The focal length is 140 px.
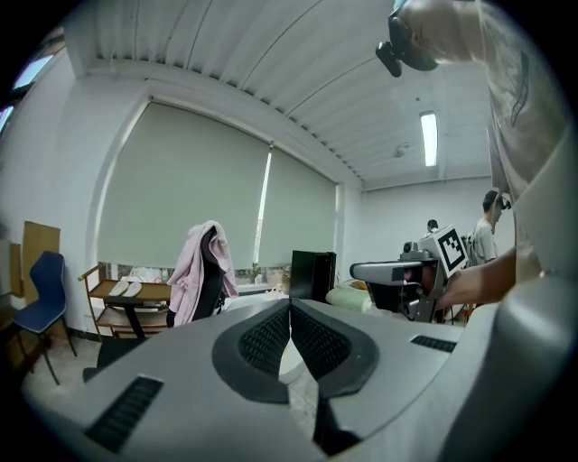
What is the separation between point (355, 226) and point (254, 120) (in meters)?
2.895

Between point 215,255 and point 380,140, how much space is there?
9.135 ft

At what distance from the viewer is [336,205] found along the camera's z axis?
2892 mm

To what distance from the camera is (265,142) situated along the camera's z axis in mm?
1798

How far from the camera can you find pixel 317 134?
6.467 feet

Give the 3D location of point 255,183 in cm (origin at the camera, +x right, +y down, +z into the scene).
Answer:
(-44.5, -64.9, 172.3)

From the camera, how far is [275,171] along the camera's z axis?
191.3cm

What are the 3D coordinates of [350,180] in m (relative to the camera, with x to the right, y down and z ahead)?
(1.470, -1.244, 2.947)

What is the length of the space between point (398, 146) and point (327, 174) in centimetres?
139.4

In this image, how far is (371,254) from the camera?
3.065m

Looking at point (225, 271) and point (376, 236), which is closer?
point (225, 271)

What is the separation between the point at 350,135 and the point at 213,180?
2180 mm

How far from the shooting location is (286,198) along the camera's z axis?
2.041m

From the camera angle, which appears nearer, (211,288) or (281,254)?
(211,288)

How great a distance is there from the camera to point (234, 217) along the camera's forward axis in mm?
1556

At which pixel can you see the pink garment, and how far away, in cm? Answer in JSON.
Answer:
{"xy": [193, 266], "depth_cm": 49.1}

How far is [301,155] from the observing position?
2.106 metres

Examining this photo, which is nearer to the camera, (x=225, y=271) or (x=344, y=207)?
(x=225, y=271)
